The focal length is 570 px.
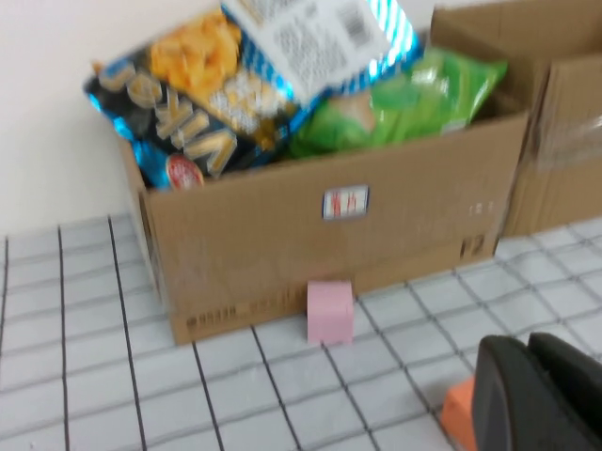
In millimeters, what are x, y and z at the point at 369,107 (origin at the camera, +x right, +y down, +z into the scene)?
(52, -93, 417)

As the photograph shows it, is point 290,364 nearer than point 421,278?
Yes

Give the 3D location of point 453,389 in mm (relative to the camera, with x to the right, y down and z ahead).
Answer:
(100, 100, 367)

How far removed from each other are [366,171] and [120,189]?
291 millimetres

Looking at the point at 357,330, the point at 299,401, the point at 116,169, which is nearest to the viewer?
the point at 299,401

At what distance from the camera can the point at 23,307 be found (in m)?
0.487

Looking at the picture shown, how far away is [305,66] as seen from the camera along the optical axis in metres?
0.416

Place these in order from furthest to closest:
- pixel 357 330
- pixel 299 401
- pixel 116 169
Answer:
1. pixel 116 169
2. pixel 357 330
3. pixel 299 401

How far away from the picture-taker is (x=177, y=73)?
0.421 meters

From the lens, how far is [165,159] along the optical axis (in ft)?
1.374

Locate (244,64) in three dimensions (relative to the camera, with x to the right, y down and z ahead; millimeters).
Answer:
(-40, -126, 424)

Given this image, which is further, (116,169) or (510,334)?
(116,169)

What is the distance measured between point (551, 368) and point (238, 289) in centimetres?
34.3

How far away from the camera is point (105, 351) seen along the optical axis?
17.49 inches

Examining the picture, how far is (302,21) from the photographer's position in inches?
16.48

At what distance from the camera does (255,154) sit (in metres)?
0.415

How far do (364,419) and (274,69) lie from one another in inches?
10.12

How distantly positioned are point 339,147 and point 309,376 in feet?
0.553

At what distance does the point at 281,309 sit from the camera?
0.457 m

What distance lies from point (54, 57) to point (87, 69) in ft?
0.093

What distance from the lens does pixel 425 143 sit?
0.412 m

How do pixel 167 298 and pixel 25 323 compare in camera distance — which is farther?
pixel 25 323

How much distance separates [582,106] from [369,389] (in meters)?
0.296
